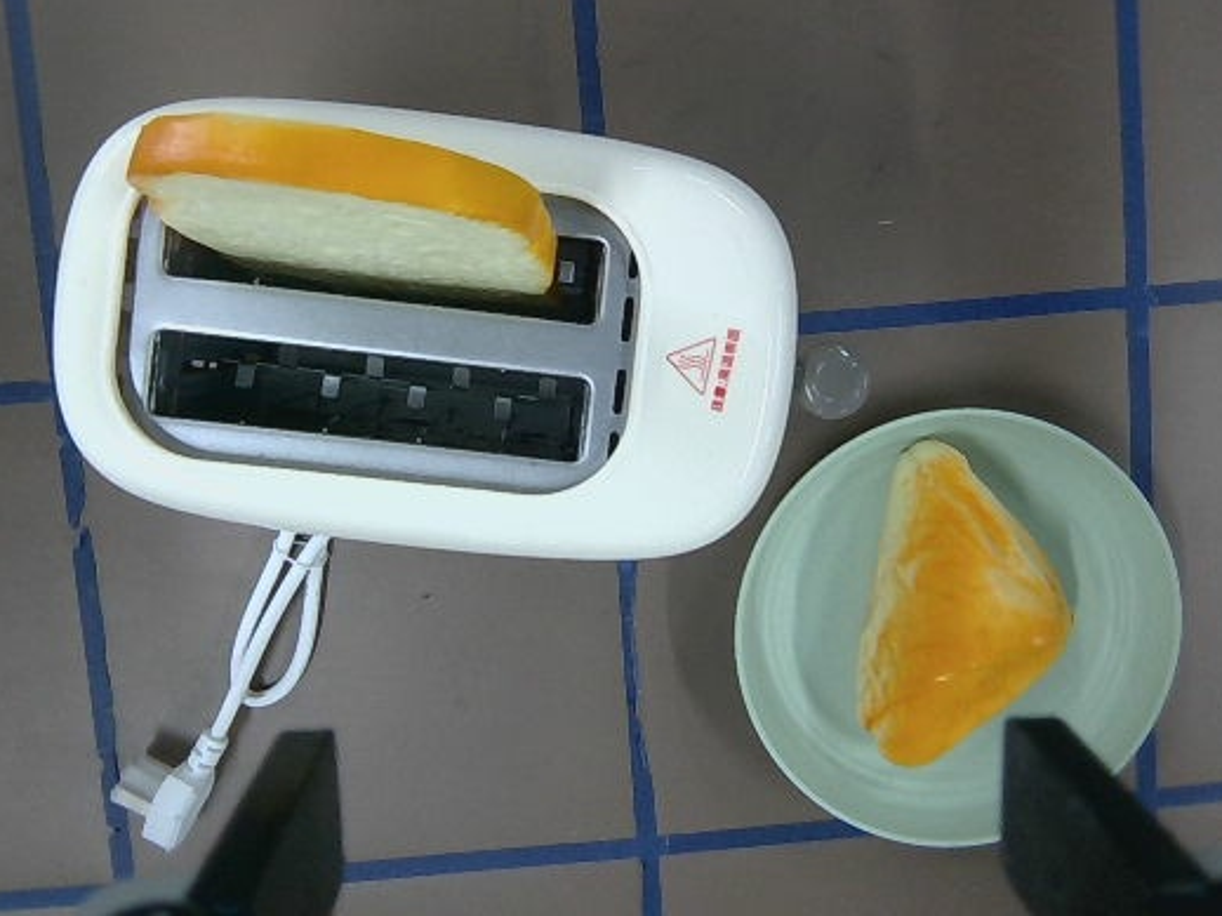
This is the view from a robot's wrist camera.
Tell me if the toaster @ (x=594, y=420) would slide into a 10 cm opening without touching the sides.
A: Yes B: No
B
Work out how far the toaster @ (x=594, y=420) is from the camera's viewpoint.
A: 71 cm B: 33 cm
B
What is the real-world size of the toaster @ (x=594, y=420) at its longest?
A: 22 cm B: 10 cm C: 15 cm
A
